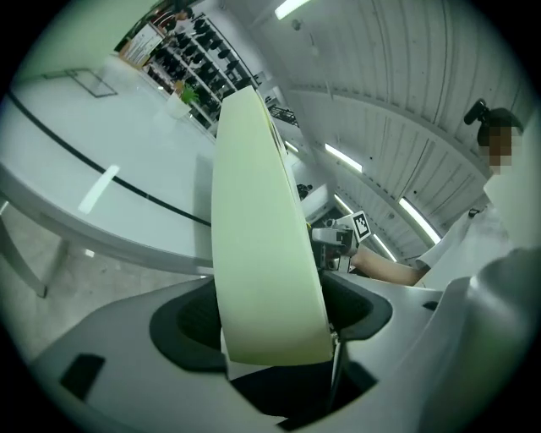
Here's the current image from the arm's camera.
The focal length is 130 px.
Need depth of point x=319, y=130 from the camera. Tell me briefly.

The depth of point x=319, y=130 is 11.0 ft.

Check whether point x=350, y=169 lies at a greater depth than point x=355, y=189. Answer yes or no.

no

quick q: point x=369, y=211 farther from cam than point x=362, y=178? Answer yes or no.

yes

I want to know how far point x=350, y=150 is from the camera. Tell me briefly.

From where the picture was taken, point x=350, y=150 is about 9.0 ft away.

